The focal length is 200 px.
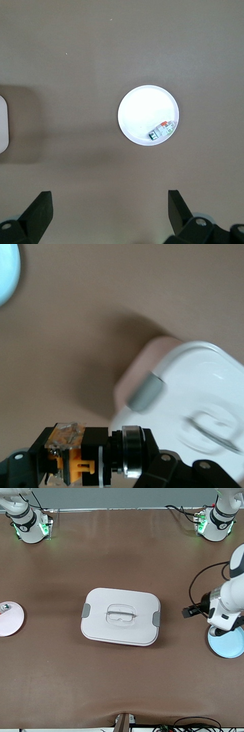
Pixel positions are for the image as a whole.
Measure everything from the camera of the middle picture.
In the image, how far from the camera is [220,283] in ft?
1.37

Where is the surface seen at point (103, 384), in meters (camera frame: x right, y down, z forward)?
(-0.043, 0.045, 0.460)

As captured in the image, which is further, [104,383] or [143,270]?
[104,383]

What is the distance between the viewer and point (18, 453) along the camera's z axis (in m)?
0.11

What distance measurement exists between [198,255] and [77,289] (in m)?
0.24

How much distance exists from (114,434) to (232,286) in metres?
0.43

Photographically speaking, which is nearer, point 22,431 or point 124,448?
point 124,448

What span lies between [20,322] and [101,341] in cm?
16.5

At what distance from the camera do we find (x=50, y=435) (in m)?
0.13

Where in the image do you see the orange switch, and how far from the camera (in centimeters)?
[90, 467], 11.8 centimeters

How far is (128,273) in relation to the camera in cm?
37.6

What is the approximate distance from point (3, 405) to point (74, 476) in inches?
15.58

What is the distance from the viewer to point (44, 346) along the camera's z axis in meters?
0.40

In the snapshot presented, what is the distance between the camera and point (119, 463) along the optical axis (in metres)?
0.12

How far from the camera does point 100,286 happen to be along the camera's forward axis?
1.232 ft

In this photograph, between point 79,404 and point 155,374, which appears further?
point 79,404

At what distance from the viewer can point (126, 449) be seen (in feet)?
0.41

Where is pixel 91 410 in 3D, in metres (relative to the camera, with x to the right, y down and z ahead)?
(-0.075, 0.111, 0.482)
